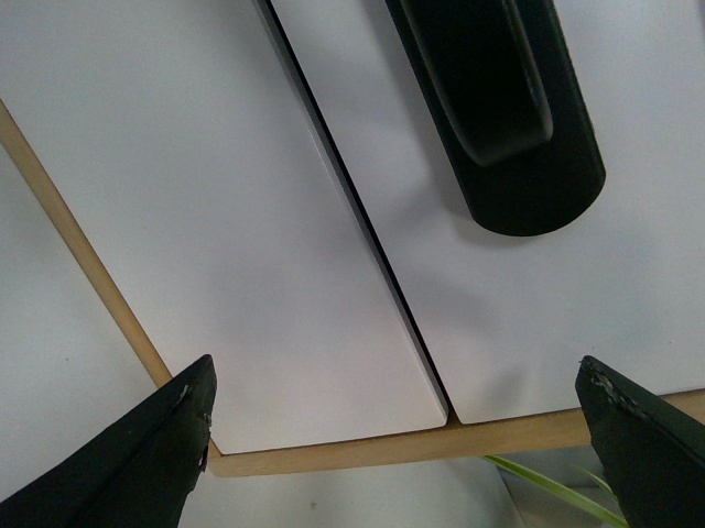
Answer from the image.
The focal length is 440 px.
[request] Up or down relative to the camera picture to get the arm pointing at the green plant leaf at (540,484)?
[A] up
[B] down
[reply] B
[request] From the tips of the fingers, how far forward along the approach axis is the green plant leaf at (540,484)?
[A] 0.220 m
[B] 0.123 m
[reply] B
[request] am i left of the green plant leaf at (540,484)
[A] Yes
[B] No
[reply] A
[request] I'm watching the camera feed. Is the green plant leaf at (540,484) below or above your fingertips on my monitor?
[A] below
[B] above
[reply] A
